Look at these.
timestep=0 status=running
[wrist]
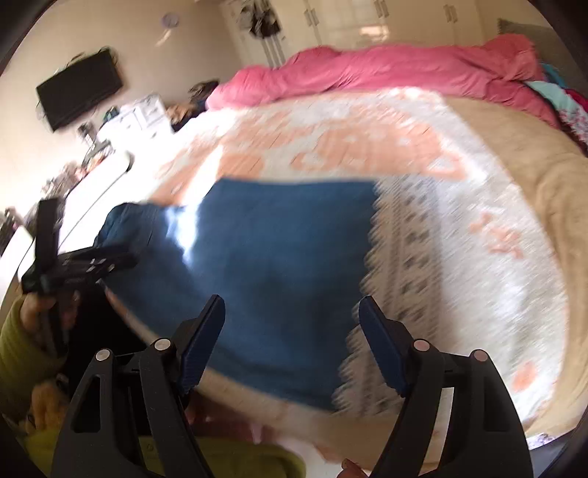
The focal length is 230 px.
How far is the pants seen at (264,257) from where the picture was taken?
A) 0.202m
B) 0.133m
A
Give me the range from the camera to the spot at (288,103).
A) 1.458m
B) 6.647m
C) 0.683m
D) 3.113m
C
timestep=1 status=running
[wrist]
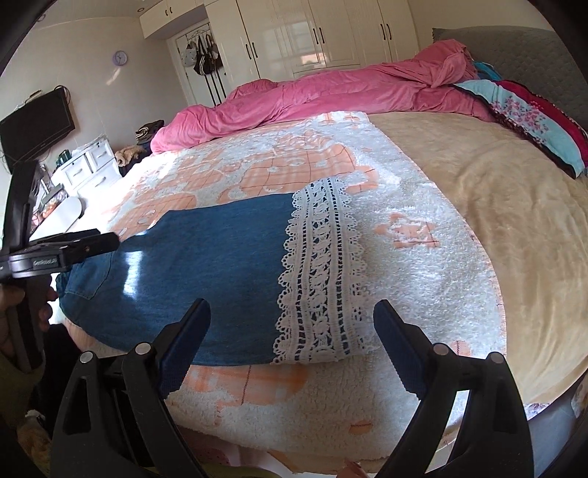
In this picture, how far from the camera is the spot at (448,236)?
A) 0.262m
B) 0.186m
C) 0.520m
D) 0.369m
B
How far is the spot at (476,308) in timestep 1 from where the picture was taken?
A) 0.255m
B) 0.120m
B
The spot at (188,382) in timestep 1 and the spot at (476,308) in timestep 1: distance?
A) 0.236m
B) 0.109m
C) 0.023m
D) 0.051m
A
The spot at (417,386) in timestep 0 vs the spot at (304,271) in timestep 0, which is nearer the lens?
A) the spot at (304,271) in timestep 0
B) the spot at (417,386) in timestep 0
B
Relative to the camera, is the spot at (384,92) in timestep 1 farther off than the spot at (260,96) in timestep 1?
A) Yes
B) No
B
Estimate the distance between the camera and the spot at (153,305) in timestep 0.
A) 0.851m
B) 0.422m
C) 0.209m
C
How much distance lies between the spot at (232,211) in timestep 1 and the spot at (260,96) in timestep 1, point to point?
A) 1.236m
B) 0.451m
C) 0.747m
C
